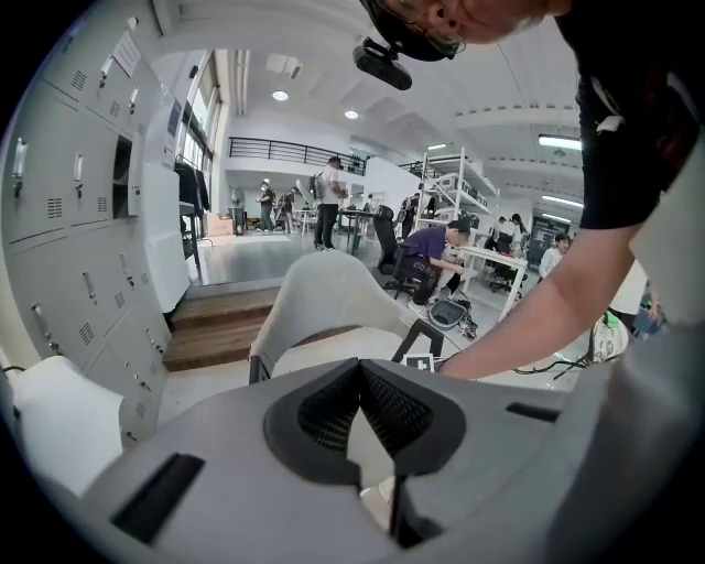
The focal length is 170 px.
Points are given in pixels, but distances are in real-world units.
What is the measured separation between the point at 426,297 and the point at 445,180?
5.137 feet

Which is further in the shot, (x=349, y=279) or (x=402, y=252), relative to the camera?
(x=402, y=252)

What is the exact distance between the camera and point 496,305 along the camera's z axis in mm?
2053

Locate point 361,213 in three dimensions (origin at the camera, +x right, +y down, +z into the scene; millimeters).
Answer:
(101, -1001, 2394)

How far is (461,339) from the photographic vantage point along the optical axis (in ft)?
4.358

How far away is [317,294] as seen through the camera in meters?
0.522

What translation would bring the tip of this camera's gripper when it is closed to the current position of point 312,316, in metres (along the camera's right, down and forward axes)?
(-0.147, 0.068, 0.412)

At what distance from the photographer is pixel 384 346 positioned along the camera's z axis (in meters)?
1.241

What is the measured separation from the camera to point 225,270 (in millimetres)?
1592

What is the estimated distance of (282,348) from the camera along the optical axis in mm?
429

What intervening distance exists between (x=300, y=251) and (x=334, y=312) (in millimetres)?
2317

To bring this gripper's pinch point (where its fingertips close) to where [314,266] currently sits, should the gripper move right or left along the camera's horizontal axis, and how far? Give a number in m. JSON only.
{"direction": "left", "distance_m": 0.136}

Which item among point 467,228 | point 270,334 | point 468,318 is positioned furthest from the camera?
point 468,318

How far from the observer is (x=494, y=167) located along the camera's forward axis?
294.5cm

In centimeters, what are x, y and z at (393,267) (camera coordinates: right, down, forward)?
(41.1, -13.2, 173.2)

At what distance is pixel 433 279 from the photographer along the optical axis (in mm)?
1529

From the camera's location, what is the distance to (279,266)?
1.907m

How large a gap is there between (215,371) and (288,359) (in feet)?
1.588

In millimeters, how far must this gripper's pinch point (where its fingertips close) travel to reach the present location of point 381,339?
1293

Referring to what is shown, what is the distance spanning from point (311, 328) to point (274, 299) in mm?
994

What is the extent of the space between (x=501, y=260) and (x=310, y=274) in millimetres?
2036

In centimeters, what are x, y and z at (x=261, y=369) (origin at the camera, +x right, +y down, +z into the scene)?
(-19.9, 19.2, 30.1)

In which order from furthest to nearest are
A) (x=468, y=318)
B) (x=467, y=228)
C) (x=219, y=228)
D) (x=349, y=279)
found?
1. (x=219, y=228)
2. (x=468, y=318)
3. (x=467, y=228)
4. (x=349, y=279)

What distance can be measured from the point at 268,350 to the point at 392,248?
1.656 meters

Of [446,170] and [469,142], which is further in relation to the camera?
[469,142]

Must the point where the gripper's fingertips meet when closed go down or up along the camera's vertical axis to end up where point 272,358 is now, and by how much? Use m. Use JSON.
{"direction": "down", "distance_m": 0.147}
